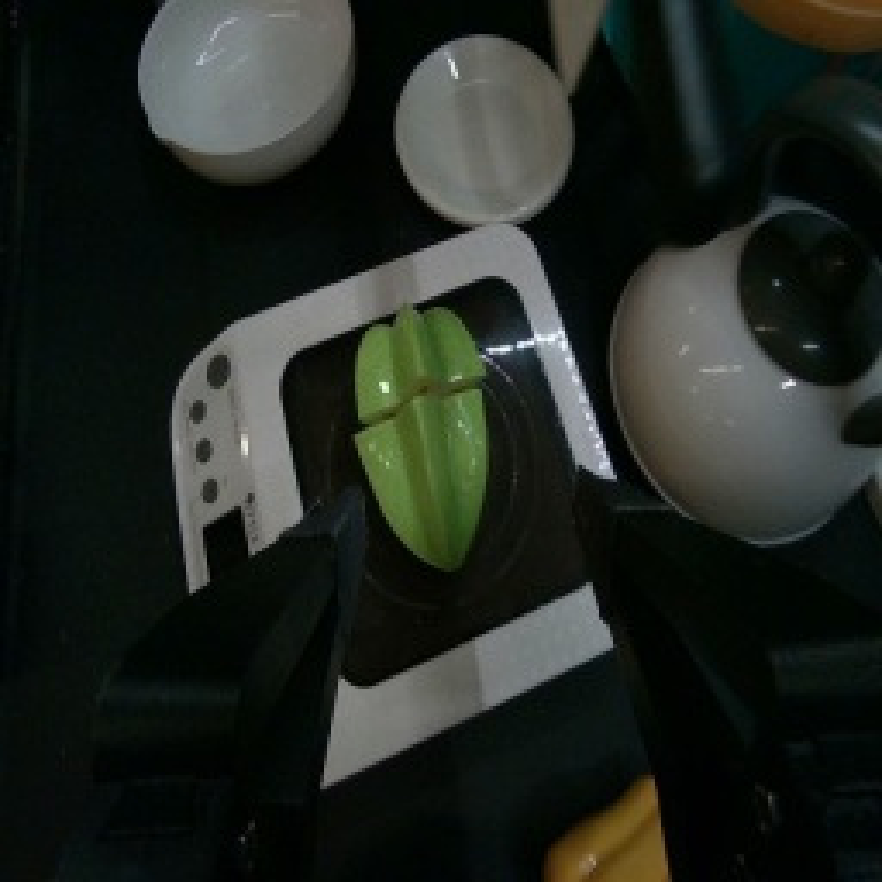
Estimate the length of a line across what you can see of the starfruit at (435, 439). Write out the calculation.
True span ~ 5.0 cm
Edges: (356, 439), (487, 439)
Span in pixels = 487 - 356 = 131 px
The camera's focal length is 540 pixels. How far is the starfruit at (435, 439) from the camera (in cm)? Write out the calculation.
Depth = focal length * true span / span in pixels = 540 * 5.0 / 131 = 20.6 cm
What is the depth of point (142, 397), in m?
0.27
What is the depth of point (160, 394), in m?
0.27
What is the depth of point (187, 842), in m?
0.07
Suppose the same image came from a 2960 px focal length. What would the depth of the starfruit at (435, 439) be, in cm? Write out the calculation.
Depth = focal length * true span / span in pixels = 2960 * 5.0 / 131 = 113.0 cm
